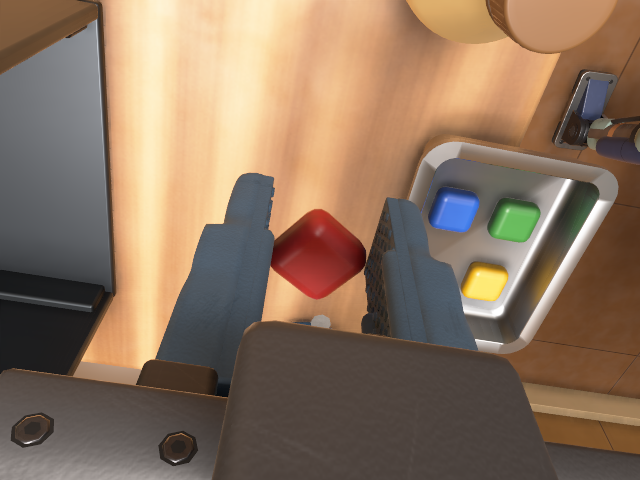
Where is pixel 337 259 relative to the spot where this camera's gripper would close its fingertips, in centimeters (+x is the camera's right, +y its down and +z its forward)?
(0.4, 1.0, -0.9)

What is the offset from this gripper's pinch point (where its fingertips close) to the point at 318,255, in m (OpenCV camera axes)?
(-0.001, 0.009, -0.009)

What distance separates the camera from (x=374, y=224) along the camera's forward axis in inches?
11.98

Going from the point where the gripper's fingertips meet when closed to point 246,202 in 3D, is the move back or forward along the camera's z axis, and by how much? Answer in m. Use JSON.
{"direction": "back", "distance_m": 0.025}

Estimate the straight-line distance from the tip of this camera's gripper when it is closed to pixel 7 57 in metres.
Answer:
0.116

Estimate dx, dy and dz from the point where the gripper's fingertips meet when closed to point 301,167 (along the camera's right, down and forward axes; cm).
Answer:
(-1.1, -3.5, 12.6)

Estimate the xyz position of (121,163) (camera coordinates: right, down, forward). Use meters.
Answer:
(-0.110, -0.042, 0.285)

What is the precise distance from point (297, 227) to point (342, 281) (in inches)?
0.85

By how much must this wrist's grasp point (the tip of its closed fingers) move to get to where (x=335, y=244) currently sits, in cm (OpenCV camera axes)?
(0.4, 0.6, -1.1)

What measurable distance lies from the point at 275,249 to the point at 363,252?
1.03 inches

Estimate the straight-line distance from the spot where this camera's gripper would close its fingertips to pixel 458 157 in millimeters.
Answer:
117

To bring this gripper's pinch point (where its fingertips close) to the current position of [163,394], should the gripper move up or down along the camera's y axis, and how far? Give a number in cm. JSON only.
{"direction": "down", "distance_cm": 2.6}

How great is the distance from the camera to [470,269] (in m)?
0.307

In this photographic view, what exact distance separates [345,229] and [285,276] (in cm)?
2.3

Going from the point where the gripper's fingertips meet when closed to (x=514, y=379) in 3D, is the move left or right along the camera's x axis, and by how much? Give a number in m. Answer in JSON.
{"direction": "right", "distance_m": 0.020}

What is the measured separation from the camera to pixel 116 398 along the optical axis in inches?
2.72

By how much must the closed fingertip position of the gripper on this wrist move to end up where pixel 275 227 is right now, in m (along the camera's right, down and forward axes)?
(-0.027, -0.003, 0.149)

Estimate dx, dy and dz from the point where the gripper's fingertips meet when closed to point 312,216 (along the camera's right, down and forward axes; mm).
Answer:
(-3, -2, -11)

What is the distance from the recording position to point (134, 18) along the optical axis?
0.241 meters

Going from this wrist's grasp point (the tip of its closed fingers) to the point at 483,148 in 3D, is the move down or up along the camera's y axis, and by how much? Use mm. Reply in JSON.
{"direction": "up", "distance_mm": 39}
